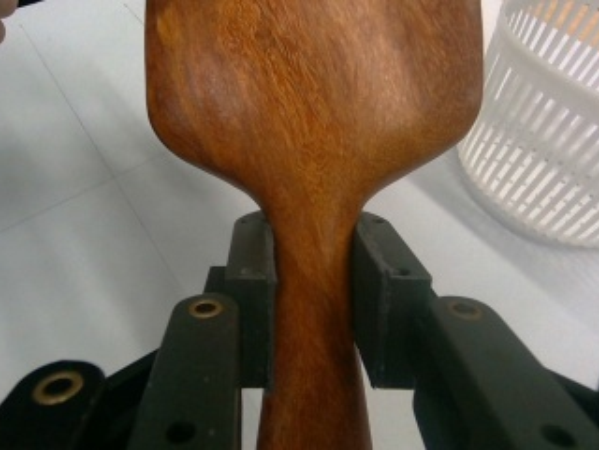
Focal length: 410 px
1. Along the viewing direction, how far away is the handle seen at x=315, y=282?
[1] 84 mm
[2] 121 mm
[1]
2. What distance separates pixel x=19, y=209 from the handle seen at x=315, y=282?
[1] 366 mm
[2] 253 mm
[2]
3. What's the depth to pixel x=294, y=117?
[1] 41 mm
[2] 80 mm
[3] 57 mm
[2]
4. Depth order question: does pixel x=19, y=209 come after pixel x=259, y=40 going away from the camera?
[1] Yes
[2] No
[1]
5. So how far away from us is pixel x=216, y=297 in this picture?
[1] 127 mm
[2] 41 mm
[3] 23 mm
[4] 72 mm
[4]
